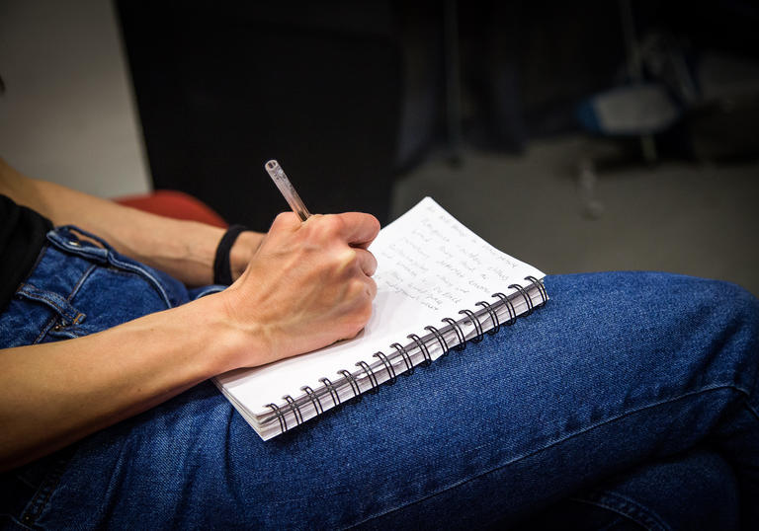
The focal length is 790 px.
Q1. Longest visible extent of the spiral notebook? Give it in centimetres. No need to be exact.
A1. Around 19 centimetres long.

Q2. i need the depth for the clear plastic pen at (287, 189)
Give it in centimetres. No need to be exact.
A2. Estimated at 48 centimetres.

